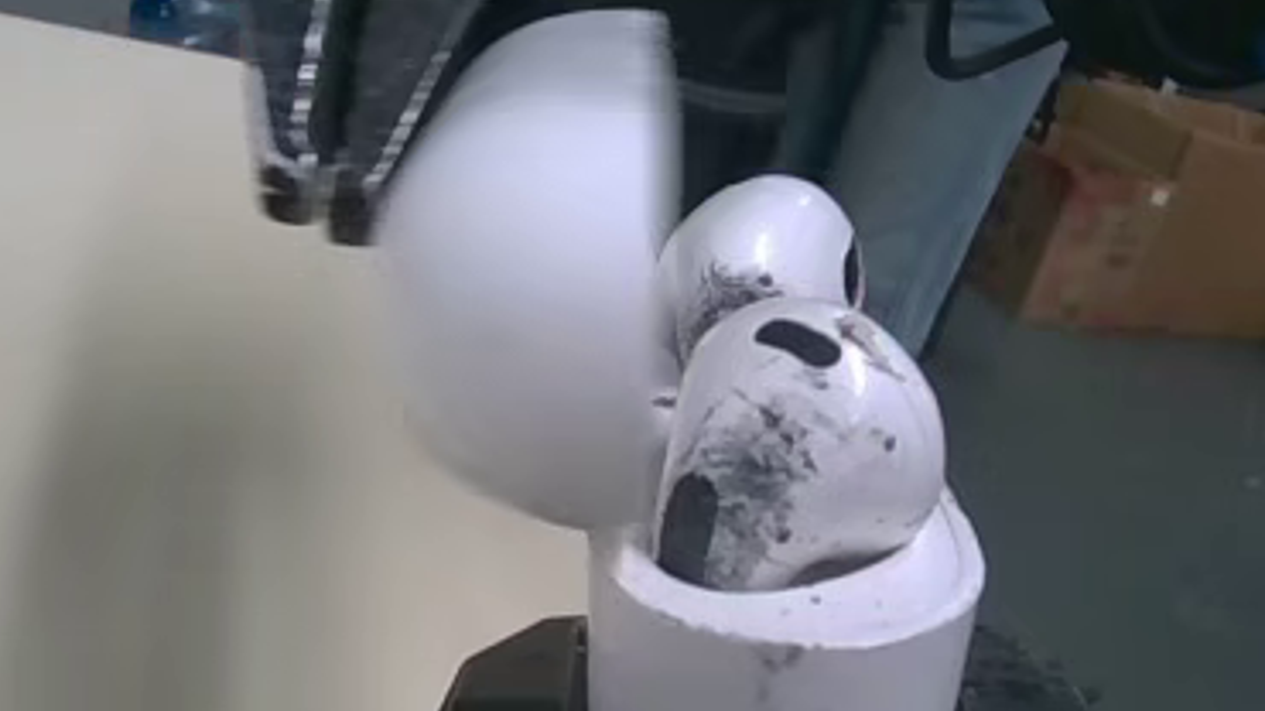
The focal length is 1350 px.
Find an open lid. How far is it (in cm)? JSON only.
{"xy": [517, 275], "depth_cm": 7.3}
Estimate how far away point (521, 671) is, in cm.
7.7
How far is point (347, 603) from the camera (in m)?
0.245
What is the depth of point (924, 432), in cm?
6.5
